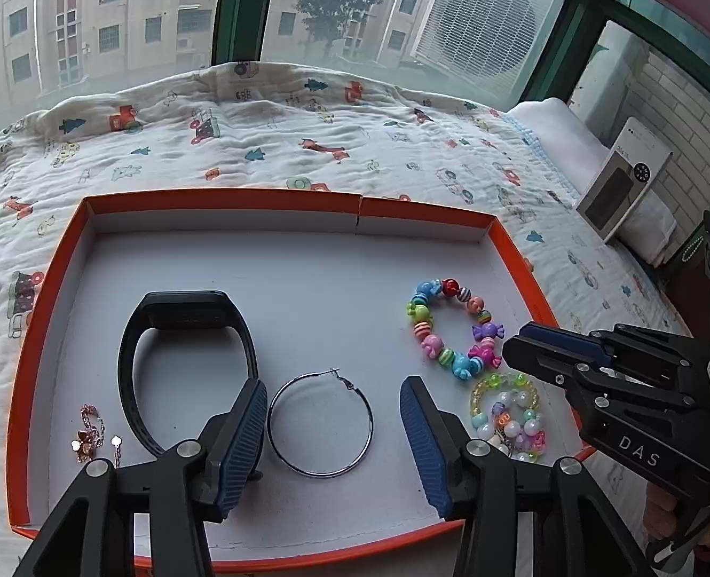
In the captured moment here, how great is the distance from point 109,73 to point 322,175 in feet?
0.94

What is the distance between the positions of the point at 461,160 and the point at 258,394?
351mm

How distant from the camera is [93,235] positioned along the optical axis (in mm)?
161

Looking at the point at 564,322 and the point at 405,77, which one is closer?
the point at 564,322

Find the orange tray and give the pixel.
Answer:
(225, 200)

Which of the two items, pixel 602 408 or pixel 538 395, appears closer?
pixel 602 408

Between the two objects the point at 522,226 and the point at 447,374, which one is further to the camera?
the point at 522,226

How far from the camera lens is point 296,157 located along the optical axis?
268 mm

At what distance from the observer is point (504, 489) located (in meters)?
0.06

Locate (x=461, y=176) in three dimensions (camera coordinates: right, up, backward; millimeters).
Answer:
(117, 122, -332)

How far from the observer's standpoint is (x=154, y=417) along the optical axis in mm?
121

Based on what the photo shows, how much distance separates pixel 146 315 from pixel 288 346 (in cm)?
7.4

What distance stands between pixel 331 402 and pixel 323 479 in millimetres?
38

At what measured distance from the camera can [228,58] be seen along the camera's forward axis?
0.28m

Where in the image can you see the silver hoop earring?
(320, 424)

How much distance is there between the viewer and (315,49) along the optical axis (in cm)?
34.0

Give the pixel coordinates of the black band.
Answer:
[183,349]

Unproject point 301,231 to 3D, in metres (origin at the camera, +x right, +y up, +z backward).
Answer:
(-0.035, 0.038, -0.216)

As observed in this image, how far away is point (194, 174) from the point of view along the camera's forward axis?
0.22m

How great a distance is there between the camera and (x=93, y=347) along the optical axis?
129 millimetres
